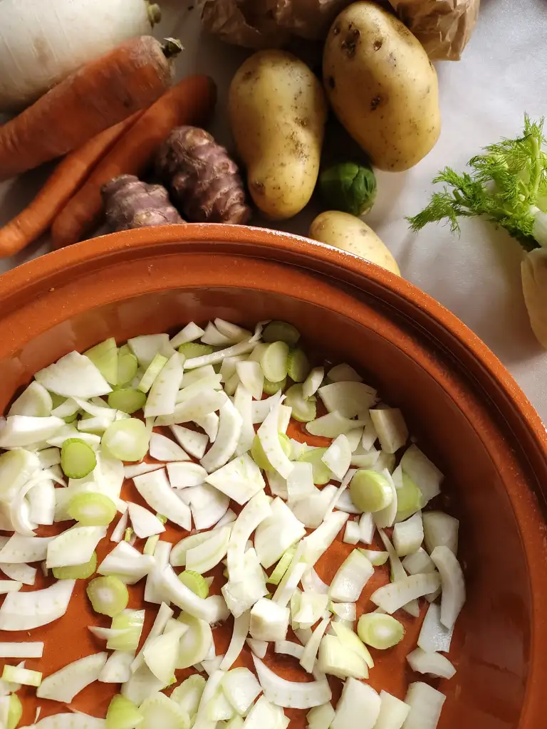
need width of the brussels sprout
Give it in centimeters. Return JSON.
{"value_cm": 3.3}
I'm wondering whether the small potato seen at 278,130 is less wide than 7 centimeters. Return JSON.
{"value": true}
Does the jerusalem artichoke seen at 201,178 stretch wider than 2 centimeters? Return JSON.
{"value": true}
Give me the depth of the small potato seen at 278,130. Give it in centimeters. Return JSON.
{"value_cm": 46.6}
At what distance from the camera does the jerusalem artichoke seen at 201,178 appear? Give it in centimeters. Return JSON.
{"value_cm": 46.6}
Compute the norm of the vector from the jerusalem artichoke seen at 201,178 to the brussels sprout seen at 348,187. Give it in centimeters. Return JSON.
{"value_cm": 8.1}
What's the span of the small potato seen at 278,130 along its longest direction? Give it in centimeters. Return JSON.
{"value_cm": 9.2}
